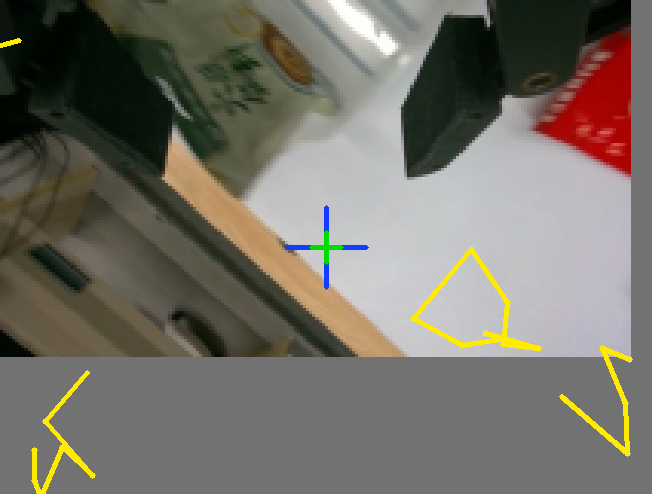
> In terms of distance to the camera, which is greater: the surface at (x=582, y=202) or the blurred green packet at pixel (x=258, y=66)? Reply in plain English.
The surface at (x=582, y=202) is the more distant one.
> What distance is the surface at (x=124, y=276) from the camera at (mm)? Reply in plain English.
The camera is 1662 mm from the surface at (x=124, y=276).
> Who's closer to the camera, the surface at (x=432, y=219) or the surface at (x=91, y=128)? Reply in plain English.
The surface at (x=91, y=128), it seems.
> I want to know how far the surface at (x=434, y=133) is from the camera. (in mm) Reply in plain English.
Its depth is about 79 mm.
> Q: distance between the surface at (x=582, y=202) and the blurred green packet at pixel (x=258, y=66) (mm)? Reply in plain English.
~293 mm
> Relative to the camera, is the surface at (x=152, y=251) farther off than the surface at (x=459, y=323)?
yep
